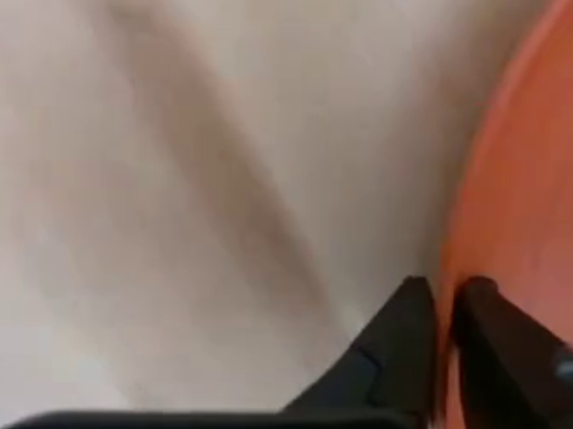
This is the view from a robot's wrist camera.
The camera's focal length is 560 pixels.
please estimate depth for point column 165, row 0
It's roughly 9.5 centimetres from the lens.

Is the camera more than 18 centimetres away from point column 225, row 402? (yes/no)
no

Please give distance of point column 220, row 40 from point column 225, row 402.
Around 7.3 centimetres, point to point.

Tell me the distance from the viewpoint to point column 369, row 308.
Its depth is about 11.4 centimetres.

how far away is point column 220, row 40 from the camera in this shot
About 9.7 centimetres.

